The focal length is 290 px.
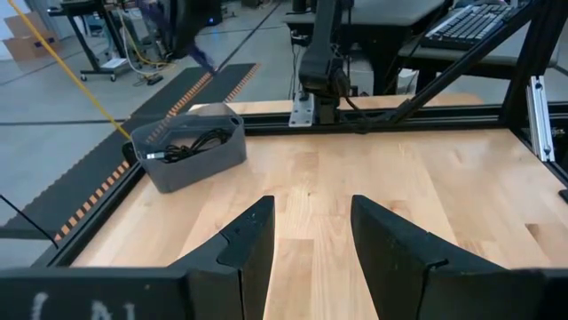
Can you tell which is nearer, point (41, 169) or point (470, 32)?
point (470, 32)

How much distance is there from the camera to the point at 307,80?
0.563 meters

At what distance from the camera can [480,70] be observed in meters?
0.711

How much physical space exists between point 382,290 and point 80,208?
86.23 inches

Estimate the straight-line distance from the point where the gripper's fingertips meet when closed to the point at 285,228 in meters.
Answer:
0.325

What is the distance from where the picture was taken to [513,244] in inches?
14.12

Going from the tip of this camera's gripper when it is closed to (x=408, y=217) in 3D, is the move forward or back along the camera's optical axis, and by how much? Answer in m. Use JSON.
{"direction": "forward", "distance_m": 0.304}

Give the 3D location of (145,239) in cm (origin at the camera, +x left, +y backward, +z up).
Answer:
(21.6, -43.7, -11.8)

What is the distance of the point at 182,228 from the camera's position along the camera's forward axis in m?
0.449

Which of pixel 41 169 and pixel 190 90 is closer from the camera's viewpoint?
pixel 41 169

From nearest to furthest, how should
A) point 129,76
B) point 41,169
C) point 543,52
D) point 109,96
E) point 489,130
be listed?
point 543,52 < point 489,130 < point 41,169 < point 109,96 < point 129,76

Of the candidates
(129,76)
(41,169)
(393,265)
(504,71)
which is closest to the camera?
(393,265)

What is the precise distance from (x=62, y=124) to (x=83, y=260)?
3.214 metres

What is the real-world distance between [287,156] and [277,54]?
366.3 centimetres

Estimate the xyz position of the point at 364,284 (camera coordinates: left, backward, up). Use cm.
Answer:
(-9.3, -34.1, -14.4)

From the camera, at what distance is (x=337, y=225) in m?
0.418

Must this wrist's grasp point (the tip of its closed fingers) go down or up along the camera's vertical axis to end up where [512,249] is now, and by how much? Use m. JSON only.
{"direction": "down", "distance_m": 0.089}

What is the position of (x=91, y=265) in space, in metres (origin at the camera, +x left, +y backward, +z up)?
(0.280, -0.409, -0.148)

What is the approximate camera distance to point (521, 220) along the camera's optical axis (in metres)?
0.385

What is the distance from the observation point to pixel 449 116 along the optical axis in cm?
59.8

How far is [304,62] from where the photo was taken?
556mm

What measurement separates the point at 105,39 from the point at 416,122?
5.087 metres

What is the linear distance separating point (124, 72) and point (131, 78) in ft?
1.234

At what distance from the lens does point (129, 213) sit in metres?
0.489

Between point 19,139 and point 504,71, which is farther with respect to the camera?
point 19,139

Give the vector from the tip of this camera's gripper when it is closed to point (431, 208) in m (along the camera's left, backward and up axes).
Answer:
(-0.204, -0.313, -0.049)

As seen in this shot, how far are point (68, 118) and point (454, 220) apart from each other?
144.54 inches
